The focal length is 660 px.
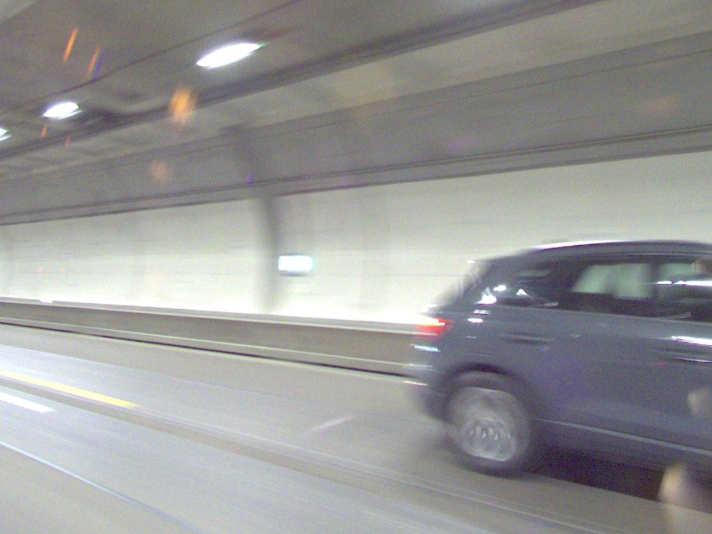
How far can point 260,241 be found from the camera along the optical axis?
17363 mm

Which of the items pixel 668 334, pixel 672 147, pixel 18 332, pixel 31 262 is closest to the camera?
pixel 668 334

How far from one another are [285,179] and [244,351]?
6.80 m

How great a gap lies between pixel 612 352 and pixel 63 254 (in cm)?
2424

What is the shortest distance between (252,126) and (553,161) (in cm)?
725

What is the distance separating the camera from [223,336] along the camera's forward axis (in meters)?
10.6

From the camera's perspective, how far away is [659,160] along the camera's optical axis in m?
10.6

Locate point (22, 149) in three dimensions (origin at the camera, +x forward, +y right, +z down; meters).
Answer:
(19.96, -10.10, -3.47)

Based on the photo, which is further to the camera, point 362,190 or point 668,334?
point 362,190

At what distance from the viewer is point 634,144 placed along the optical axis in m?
10.7

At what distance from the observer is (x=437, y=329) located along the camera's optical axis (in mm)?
4680

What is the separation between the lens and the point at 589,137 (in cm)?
1118

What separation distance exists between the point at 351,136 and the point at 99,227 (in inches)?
482

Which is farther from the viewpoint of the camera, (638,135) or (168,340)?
(168,340)

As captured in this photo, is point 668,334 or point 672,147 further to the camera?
point 672,147

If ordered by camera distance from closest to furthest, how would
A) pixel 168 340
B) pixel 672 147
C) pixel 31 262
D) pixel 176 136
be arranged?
pixel 672 147, pixel 168 340, pixel 176 136, pixel 31 262

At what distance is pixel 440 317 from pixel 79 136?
1575 centimetres

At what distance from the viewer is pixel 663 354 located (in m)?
3.79

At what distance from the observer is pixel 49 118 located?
16256mm

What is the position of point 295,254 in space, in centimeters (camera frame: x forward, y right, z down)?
(1649, -151, -32)

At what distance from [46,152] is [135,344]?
34.7 ft

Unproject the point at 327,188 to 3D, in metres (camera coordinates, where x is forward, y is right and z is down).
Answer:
(15.39, -0.66, -1.79)

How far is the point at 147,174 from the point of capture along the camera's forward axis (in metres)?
19.5
